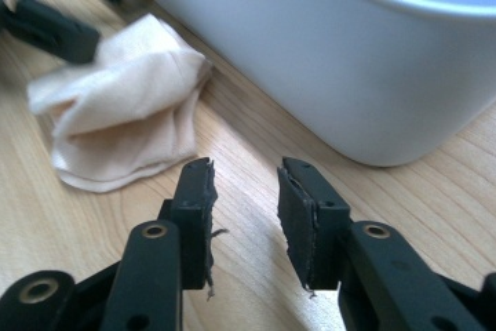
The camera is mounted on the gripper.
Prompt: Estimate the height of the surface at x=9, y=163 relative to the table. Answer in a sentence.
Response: Its height is 0.0 cm.

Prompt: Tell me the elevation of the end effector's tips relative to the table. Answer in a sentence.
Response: I'd estimate 2.5 cm.

